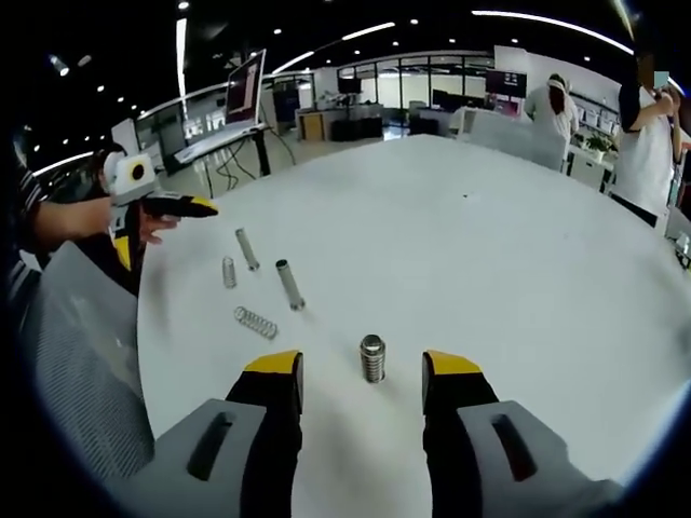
camera to point x=278, y=203 distance pls
(in cm)
44 centimetres
Could you check which is nearer to the camera, point x=278, y=72 or point x=192, y=242?
Point x=192, y=242
Is point x=408, y=86 less than 200 centimetres out from the lens?
No
Estimate the distance from the camera to point x=317, y=150. (in cm)
378 centimetres
Is the distance from the camera to point x=472, y=337 greater than the distance to point x=445, y=219?
No
Using depth, how far is point x=278, y=203 from point x=472, y=337 (cm)?
42 centimetres
